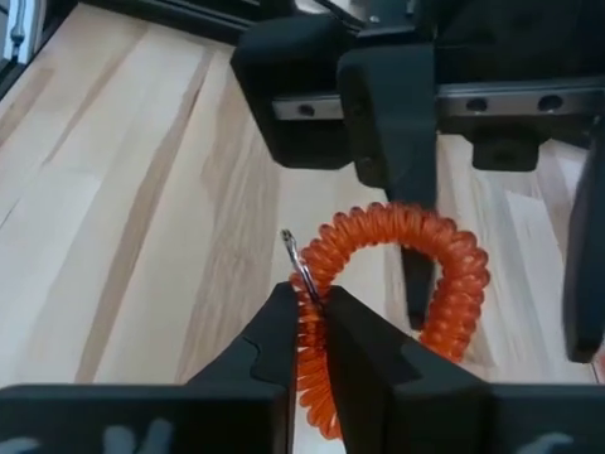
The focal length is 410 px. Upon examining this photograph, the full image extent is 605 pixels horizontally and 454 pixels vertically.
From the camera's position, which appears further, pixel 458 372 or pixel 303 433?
pixel 303 433

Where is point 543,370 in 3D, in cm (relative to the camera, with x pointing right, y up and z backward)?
(17.7, -10.5, -31.2)

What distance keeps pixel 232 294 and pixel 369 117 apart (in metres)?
0.18

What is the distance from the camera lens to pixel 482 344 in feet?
1.01

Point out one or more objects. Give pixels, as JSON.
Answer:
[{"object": "metal ring", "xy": [303, 267]}]

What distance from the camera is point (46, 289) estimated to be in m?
0.23

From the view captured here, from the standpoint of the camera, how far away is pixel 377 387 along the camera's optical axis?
0.213 ft

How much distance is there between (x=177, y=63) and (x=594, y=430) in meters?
0.41

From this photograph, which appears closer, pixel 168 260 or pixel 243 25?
pixel 168 260

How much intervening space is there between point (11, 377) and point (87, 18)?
1.109ft

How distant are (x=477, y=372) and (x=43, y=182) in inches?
13.09

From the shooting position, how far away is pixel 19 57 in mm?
326

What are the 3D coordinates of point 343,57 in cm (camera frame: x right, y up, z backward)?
(1.2, 5.2, -12.7)

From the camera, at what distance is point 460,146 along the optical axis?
43.7 cm

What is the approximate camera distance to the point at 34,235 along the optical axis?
251 millimetres

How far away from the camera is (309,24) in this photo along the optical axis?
137mm

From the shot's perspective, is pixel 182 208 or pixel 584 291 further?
pixel 182 208

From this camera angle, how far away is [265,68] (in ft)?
0.49
